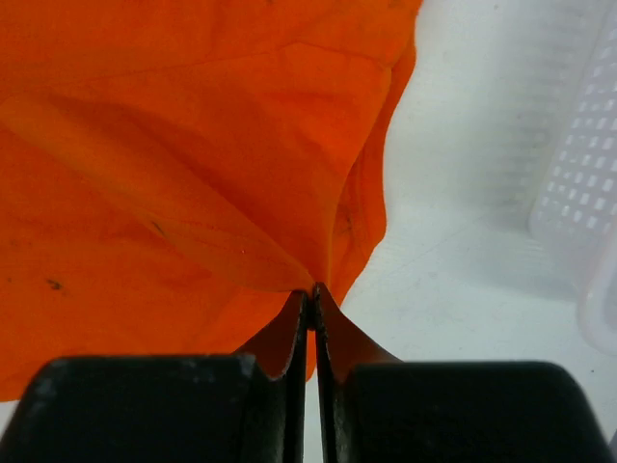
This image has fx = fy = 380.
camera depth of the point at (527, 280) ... 0.306 m
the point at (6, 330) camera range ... 0.252 m
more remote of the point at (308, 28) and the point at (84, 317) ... the point at (84, 317)
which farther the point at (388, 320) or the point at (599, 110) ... the point at (388, 320)
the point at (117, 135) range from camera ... 0.220 m
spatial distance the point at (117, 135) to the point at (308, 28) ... 0.127 m
